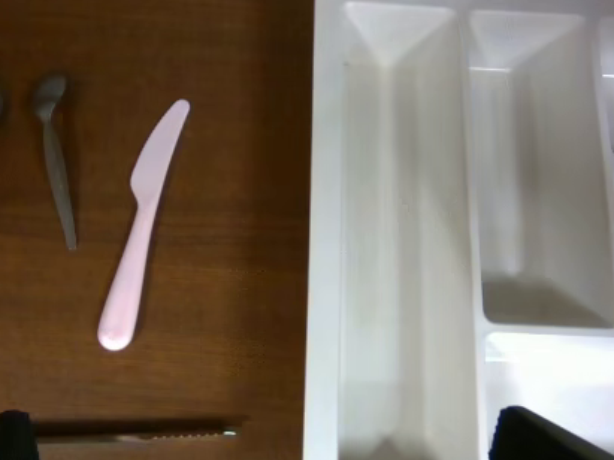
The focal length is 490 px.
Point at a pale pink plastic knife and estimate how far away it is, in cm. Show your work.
Location: (118, 320)
Edges: (109, 348), (168, 109)
Size in pixels = sqrt((168 - 109)**2 + (348 - 109)**2) = 246 px
True size ~ 16.5 cm
Distance from the camera = focal length * true size / size in pixels = 490 * 16.5 / 246 = 32.9 cm
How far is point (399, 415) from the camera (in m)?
0.294
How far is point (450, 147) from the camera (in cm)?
29.9
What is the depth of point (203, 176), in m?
0.325
